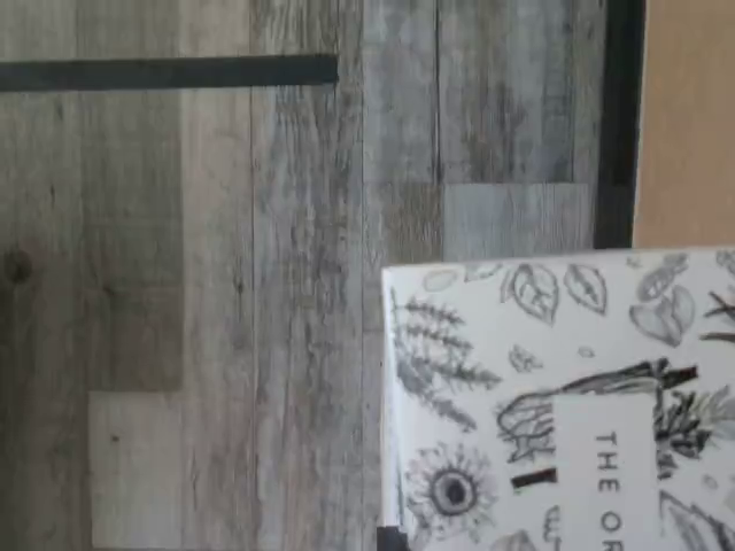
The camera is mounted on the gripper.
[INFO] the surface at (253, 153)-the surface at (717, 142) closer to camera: the surface at (717, 142)
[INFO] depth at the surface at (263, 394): 18 in
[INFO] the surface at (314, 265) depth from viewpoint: 18 in
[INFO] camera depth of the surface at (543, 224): 18 in
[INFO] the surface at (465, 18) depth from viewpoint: 17 in
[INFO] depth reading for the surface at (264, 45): 17 in
